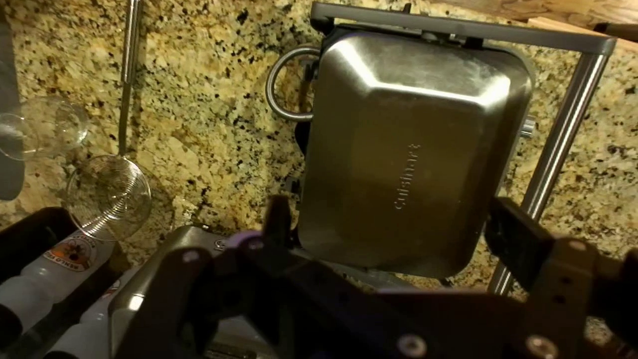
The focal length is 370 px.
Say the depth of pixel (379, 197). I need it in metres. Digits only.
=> 0.418
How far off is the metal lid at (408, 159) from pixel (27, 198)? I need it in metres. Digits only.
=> 0.687
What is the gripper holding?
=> Nothing that can be seen clearly
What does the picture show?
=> A robot's gripper is above a speckled stone countertop with a metal Cuisinart appliance, a whisk-like utensil, bottles and other kitchen items.
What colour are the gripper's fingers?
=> The gripper's fingers are black.
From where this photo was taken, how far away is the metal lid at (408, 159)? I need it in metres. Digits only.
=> 0.396
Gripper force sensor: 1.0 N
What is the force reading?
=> 1.0 N
